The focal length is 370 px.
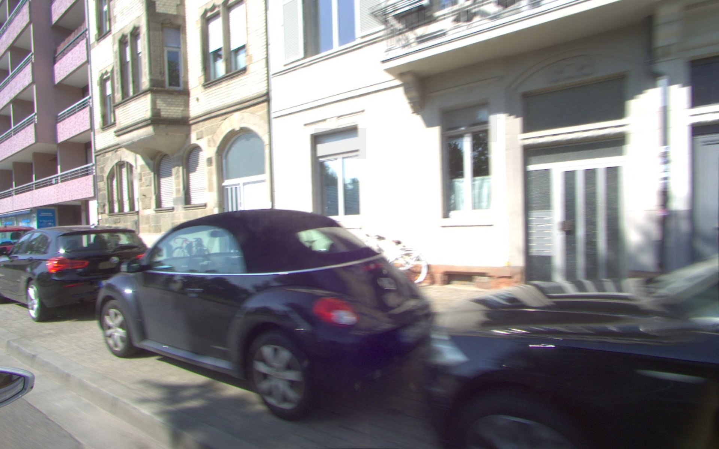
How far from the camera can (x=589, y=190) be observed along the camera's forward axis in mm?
5937

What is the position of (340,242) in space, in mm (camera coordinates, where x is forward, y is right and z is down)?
(3221, -174, 93)

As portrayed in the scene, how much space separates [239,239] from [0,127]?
30013 millimetres

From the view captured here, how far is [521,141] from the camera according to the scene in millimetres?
6308

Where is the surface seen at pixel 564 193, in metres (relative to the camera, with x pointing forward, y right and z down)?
(6.10, 3.40, -0.61)

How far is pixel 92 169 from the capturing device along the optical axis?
19.3m

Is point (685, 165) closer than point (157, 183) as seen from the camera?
Yes

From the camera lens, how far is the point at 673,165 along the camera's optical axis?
17.0ft

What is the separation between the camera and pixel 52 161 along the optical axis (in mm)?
21011

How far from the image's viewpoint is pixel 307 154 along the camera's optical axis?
28.9 ft

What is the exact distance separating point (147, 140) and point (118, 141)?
4071 mm

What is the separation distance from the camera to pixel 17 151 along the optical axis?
20203 millimetres

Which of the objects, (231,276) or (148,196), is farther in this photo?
(148,196)

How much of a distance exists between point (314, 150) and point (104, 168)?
11.4m

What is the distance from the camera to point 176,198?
12112mm

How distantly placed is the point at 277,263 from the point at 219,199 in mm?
8797

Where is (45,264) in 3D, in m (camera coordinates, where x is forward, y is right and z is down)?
(5.54, -4.73, 0.48)

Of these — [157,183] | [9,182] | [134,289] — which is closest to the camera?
[134,289]

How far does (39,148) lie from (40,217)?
153 inches

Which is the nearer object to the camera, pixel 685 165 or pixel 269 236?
pixel 269 236

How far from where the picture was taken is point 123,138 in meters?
12.3

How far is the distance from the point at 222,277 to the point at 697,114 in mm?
6425

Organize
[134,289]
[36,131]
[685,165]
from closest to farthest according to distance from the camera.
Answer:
[134,289] < [685,165] < [36,131]
